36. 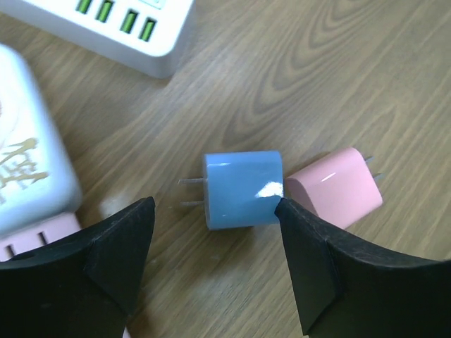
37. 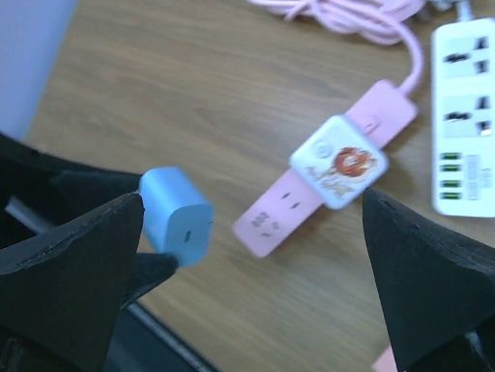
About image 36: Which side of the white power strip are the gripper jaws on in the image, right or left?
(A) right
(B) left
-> A
